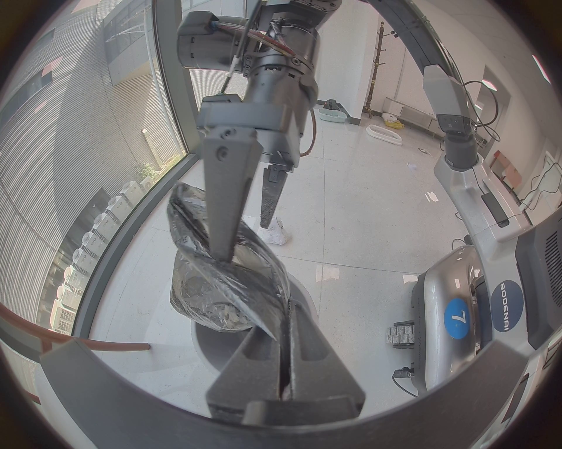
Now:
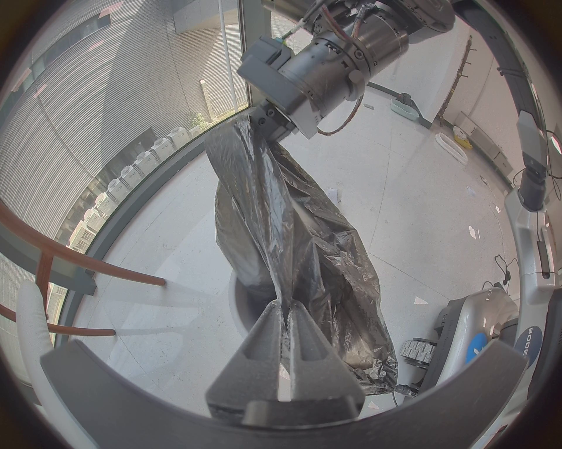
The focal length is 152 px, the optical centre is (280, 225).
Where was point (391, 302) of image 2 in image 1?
[360, 299]
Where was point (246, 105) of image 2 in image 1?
[185, 151]
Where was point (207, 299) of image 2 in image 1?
[192, 351]
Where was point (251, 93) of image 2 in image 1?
[185, 139]
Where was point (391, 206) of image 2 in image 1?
[334, 212]
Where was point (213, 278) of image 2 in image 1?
[190, 330]
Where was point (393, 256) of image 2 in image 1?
[349, 257]
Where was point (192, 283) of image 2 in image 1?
[174, 340]
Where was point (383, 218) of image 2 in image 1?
[329, 226]
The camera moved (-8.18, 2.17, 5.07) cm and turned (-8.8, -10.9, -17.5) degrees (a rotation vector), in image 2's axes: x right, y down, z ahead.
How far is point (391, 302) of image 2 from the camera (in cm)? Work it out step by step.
Match in image 1: (360, 299)
Lens distortion: too large to triangulate
Depth by eye ≈ 40.2 cm
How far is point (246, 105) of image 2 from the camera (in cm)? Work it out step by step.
Match in image 1: (185, 151)
Lens distortion: too large to triangulate
Depth by eye ≈ 94.4 cm
